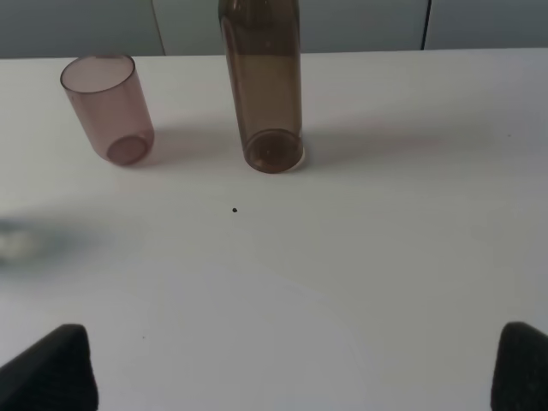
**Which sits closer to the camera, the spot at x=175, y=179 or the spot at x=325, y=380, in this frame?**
spot at x=325, y=380

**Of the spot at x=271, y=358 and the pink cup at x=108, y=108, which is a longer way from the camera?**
pink cup at x=108, y=108

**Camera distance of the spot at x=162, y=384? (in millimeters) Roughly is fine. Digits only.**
359

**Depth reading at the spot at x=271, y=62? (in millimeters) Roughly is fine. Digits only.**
394

